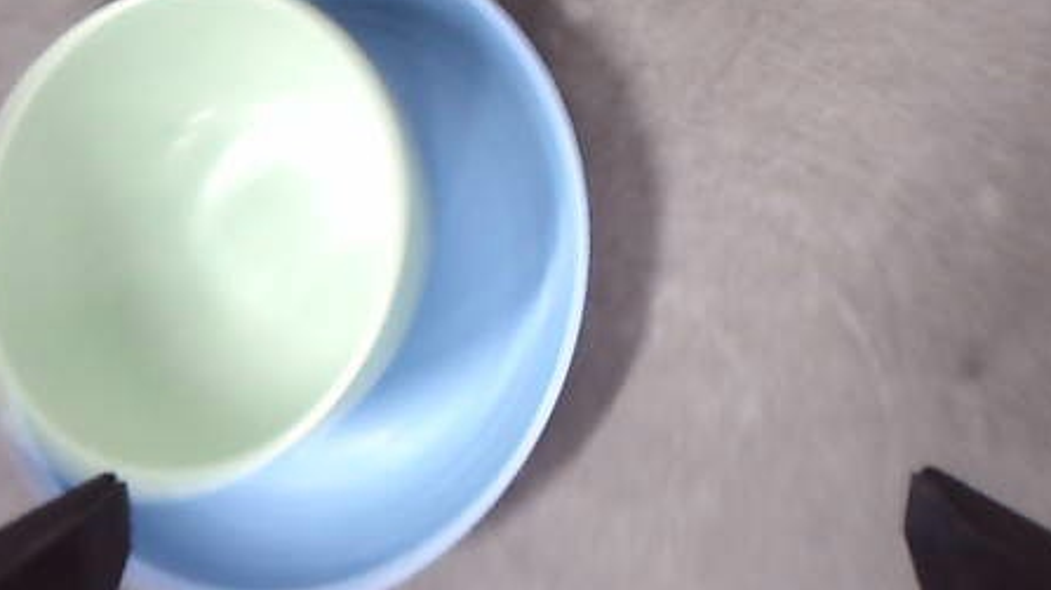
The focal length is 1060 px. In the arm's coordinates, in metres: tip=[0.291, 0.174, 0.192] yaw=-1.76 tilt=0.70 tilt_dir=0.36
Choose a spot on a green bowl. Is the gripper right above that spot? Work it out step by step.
Green bowl: at (193, 247)
Where the gripper would land: (771, 494)
Offset right in the image ≈ -0.171 m
Offset up in the image ≈ 0.071 m
Image right, in the arm's axes = (cos(yaw), sin(yaw)) = (cos(-1.76), sin(-1.76)) = (-0.188, -0.982)
Image up, in the arm's axes = (-sin(yaw), cos(yaw)) = (0.982, -0.188)
Move = offset right × image right + offset up × image up = -0.171 × (-0.188, -0.982) + 0.071 × (0.982, -0.188) = (0.102, 0.155) m
New position = tip + move = (0.291, 0.174) + (0.102, 0.155) = (0.393, 0.329) m
Distance to move = √(0.102² + 0.155²) = 0.186 m
Lined up (within 0.02 m)? 0.186 ≥ 0.02, so no
